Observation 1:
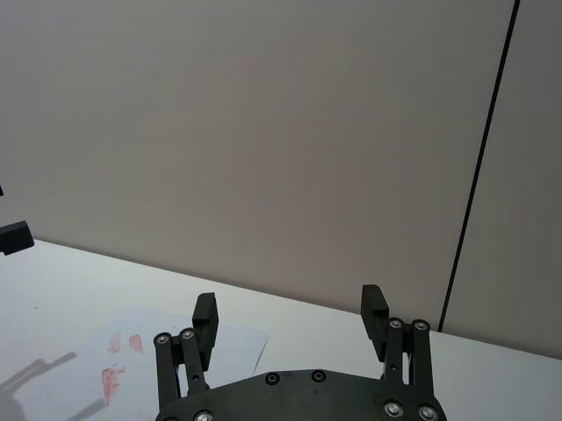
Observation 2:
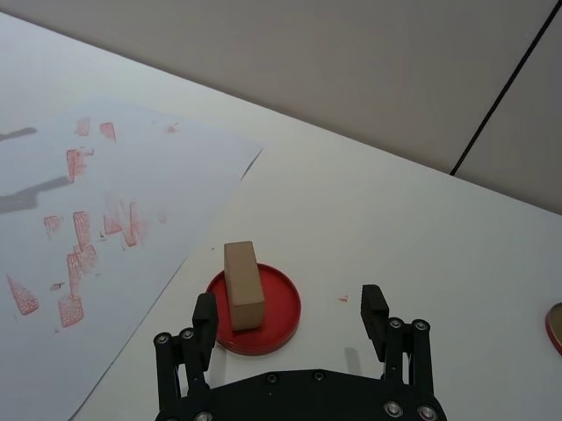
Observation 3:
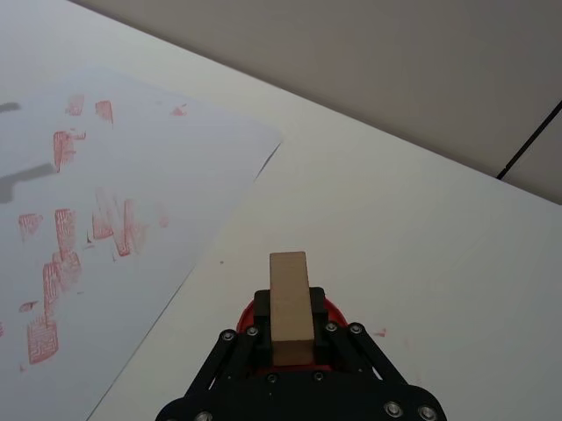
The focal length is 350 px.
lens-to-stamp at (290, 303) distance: 151 mm
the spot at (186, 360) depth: 184 mm
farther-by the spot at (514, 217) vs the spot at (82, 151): 49 mm
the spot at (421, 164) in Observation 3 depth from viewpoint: 326 mm
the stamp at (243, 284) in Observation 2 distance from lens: 204 mm
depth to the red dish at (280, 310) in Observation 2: 236 mm
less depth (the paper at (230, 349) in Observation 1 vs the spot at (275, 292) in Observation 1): the paper at (230, 349) in Observation 1
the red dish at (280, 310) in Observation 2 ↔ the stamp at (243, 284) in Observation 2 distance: 45 mm
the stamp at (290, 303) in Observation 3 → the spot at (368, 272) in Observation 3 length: 104 mm
